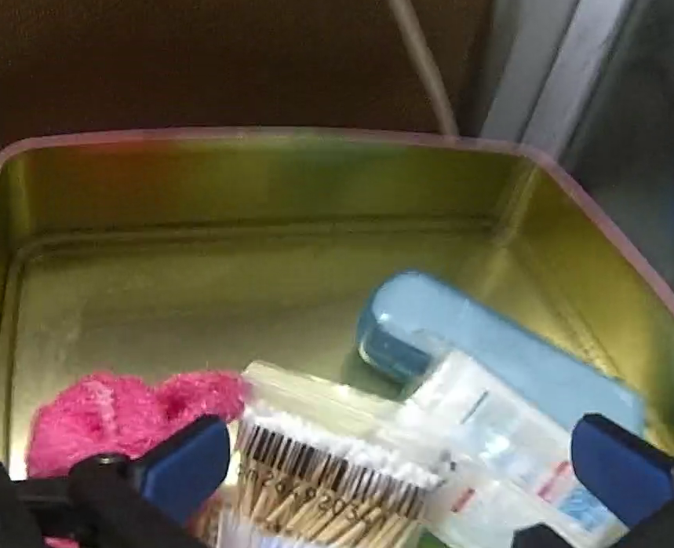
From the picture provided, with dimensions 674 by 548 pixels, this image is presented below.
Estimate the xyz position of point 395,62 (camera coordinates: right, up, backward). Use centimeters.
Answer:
(3.6, 13.9, -36.4)

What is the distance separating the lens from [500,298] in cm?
33.4

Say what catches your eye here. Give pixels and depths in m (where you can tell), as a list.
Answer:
- gold tin box [253, 210]: 0.320 m
- pink fluffy cloth [112, 421]: 0.167 m
- clear wrapped packet [504, 453]
- light blue case [473, 343]

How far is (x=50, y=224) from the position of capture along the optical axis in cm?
28.1

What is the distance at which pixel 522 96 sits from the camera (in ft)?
1.49

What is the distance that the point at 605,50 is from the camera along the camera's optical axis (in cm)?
39.1

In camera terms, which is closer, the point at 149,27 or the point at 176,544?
the point at 176,544

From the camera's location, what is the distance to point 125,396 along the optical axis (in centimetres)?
17.5

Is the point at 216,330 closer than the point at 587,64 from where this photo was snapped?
Yes

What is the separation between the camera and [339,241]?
0.34 meters

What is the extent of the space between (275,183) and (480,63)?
0.623 feet

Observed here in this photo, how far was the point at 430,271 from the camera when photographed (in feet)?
1.11

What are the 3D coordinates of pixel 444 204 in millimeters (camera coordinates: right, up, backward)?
(65, 43, -352)

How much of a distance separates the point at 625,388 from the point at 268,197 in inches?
8.19

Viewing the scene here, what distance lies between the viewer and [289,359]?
0.882ft

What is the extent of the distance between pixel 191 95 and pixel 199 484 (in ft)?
0.91

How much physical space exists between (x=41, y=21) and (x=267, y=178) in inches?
6.50

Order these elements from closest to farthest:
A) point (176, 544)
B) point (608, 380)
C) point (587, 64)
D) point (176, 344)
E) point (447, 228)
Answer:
point (176, 544) → point (608, 380) → point (176, 344) → point (447, 228) → point (587, 64)
